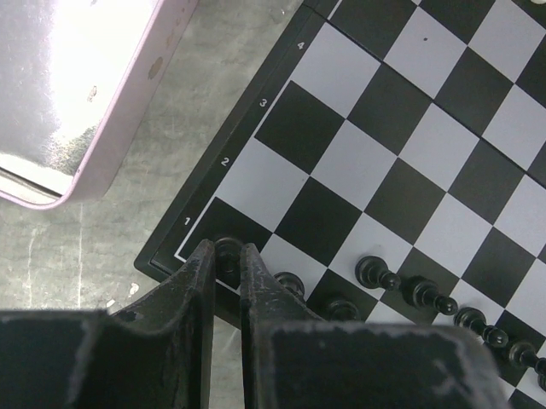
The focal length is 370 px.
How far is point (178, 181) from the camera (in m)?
0.180
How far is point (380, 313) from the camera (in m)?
0.180
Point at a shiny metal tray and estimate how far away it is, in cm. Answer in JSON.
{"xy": [21, 77], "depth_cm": 16.7}
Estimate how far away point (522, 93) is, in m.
0.184
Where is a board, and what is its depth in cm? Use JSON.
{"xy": [408, 151], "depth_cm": 17.7}
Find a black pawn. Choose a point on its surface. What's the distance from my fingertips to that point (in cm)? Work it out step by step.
Where the fingertips would meet: pixel (230, 250), depth: about 14.9 cm
Black pawn: pixel (375, 277), depth: about 17.2 cm
Ahead = object depth - fingertip depth = 17.2 - 14.9 = 2.3 cm
Right of the fingertips: about 6.7 cm
Down from the fingertips: about 1.6 cm
Straight-line distance = sqrt(ahead^2 + right^2 + down^2) = sqrt(2.3^2 + 6.7^2 + 1.6^2) = 7.3 cm
